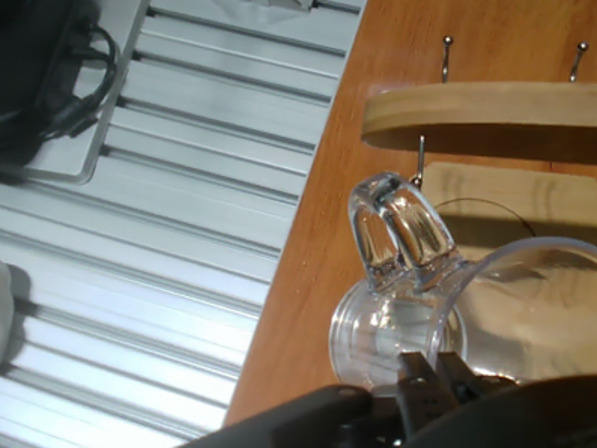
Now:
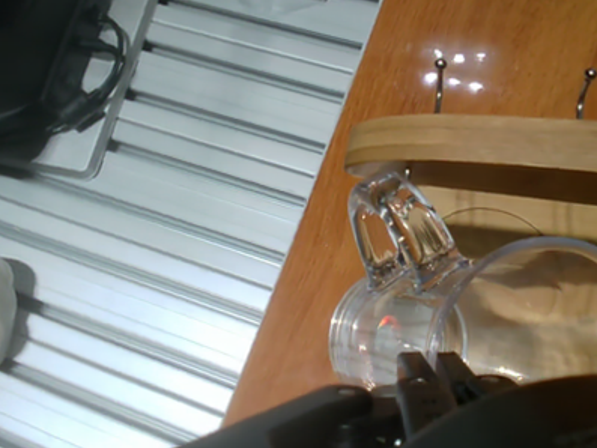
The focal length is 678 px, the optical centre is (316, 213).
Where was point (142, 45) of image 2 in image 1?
[131, 55]
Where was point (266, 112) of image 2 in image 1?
[256, 116]
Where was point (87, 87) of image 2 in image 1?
[80, 94]
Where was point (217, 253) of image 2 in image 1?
[213, 250]
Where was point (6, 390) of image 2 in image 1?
[4, 393]
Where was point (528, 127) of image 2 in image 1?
[532, 90]
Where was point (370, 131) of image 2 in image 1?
[384, 102]
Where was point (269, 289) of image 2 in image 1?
[267, 283]
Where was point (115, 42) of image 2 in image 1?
[106, 50]
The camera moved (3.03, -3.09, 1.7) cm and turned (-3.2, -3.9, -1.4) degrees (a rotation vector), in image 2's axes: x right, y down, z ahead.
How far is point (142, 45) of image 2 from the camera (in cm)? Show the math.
In image 1: (131, 55)
Lens distortion: small
Without the rotation = (131, 55) rotated by (3.2, 3.9, 1.4) degrees = (182, 13)
Shift in x = 182 − 142 = 40 px
Pixels from centre = 182 − 316 = -134 px
Depth = (focal length × move right − pixels from centre × move ahead) ÷ shift = (678 × 3.03 − (-134) × 1.7) ÷ 40 = (2054.34 − (-227.8)) ÷ 40 = 2282.14 ÷ 40 = 57.1 cm
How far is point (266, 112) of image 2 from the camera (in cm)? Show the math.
In image 1: (256, 116)
Lens distortion: small
Without the rotation = (256, 116) rotated by (3.2, 3.9, 1.4) degrees = (305, 77)
Shift in x = 305 − 266 = 39 px
Pixels from centre = 305 − 316 = -11 px
Depth = (focal length × move right − pixels from centre × move ahead) ÷ shift = (678 × 3.03 − (-11) × 1.7) ÷ 39 = (2054.34 − (-18.7)) ÷ 39 = 2073.04 ÷ 39 = 53.2 cm
